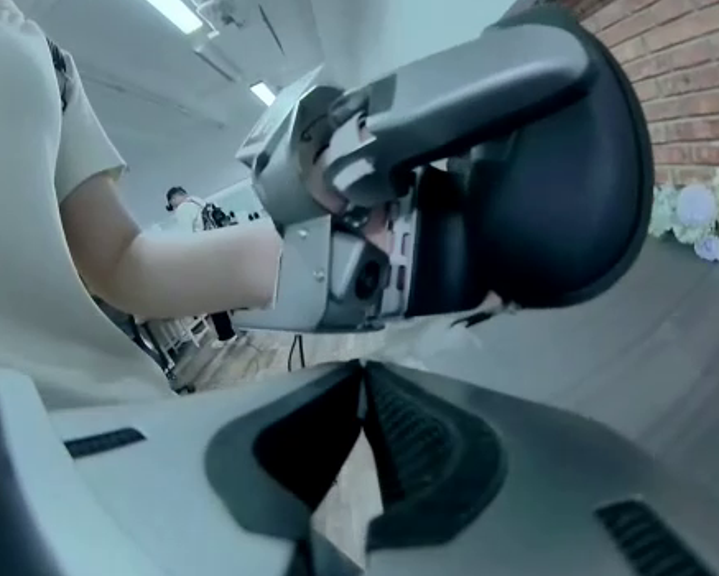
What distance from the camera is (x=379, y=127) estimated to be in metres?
0.087

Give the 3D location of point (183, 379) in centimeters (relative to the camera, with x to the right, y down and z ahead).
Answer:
(-165.2, 92.2, 208.9)

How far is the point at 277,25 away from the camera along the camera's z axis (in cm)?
176.8

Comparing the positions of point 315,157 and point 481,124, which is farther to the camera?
point 315,157

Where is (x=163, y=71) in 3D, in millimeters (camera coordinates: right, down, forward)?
(-2589, -2596, 1925)

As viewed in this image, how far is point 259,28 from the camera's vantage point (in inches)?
57.54

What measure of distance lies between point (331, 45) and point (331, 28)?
0.384 m

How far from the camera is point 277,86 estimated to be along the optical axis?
9.531 feet

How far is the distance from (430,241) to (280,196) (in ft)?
0.249

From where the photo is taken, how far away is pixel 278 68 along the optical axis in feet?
7.631

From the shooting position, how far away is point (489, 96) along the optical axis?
0.065 metres

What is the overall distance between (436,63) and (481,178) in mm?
53

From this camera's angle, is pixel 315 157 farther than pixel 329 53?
No

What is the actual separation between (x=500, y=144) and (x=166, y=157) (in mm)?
5666

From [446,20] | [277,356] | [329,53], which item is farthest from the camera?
[329,53]

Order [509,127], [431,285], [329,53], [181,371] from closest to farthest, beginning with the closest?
[509,127] < [431,285] < [181,371] < [329,53]

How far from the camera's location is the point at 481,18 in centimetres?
53.0

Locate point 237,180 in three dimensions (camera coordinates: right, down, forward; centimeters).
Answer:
(-267.2, -223.7, 470.4)

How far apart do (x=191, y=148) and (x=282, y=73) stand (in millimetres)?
2518

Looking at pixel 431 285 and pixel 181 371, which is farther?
pixel 181 371

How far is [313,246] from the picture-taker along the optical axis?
114mm

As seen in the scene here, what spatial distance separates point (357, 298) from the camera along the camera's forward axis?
0.116 m

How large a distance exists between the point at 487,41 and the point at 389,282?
11.7cm
